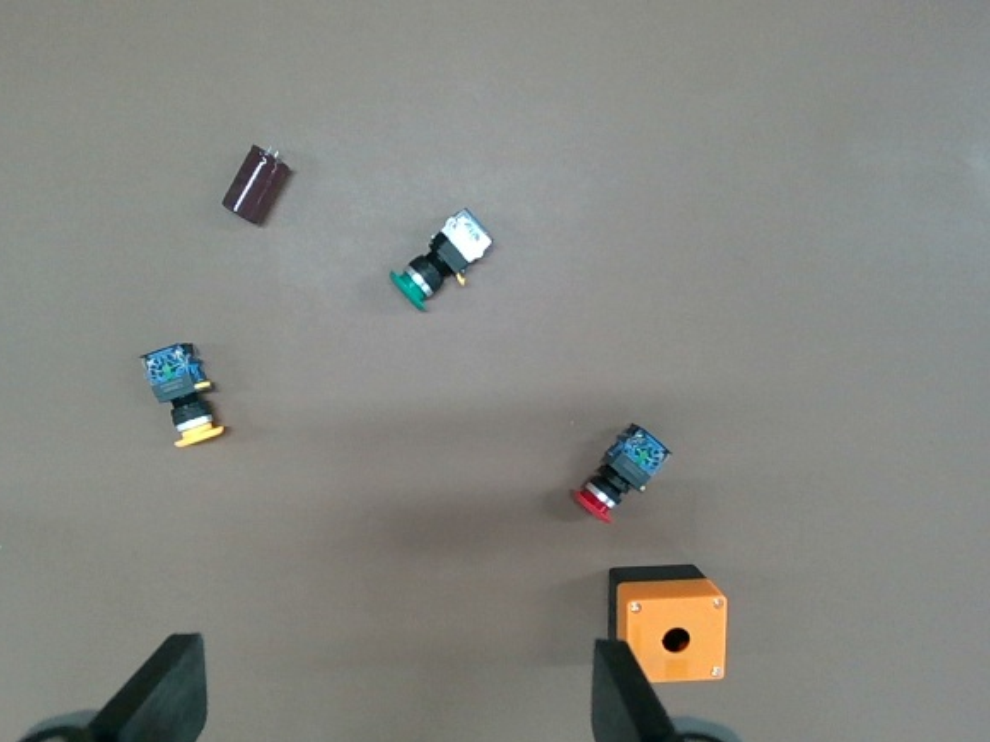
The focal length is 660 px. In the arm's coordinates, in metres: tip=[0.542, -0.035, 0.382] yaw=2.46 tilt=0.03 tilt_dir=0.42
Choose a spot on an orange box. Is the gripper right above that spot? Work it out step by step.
Orange box: pixel (671, 623)
Going straight down, the gripper lands at: (436, 418)
Offset right in the image ≈ 0.181 m
Offset up in the image ≈ -0.153 m
Image right, in the arm's axes = (cos(yaw), sin(yaw)) = (cos(2.46), sin(2.46)) = (-0.777, 0.630)
Image up, in the arm's axes = (-sin(yaw), cos(yaw)) = (-0.630, -0.777)
Move = offset right × image right + offset up × image up = 0.181 × (-0.777, 0.630) + (-0.153) × (-0.630, -0.777) = (-0.044, 0.233) m
Target = tip + move = (0.542, -0.035) + (-0.044, 0.233) = (0.498, 0.198) m
Distance to move = √((-0.044)² + 0.233²) = 0.237 m
Lined up (within 0.02 m)? 0.237 ≥ 0.02, so no
